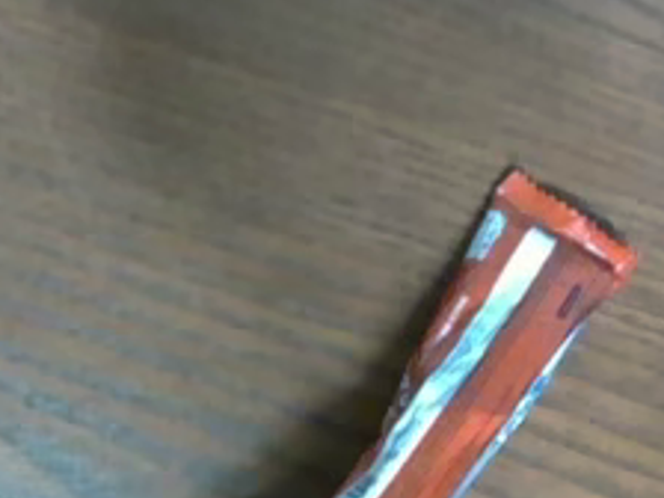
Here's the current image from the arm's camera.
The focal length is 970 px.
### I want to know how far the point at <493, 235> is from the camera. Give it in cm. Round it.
The range from the camera to the point at <493, 235> is 31 centimeters.

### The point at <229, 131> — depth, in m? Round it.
The point at <229, 131> has a depth from the camera of 0.30 meters.

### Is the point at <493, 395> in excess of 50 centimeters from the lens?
No

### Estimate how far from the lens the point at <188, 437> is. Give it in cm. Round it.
Seen from the camera, the point at <188, 437> lies at a depth of 29 centimeters.

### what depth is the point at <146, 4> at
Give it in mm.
The camera sees the point at <146, 4> at a depth of 303 millimeters.

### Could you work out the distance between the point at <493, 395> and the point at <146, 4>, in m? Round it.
Straight-line distance, the point at <493, 395> to the point at <146, 4>: 0.16 meters.

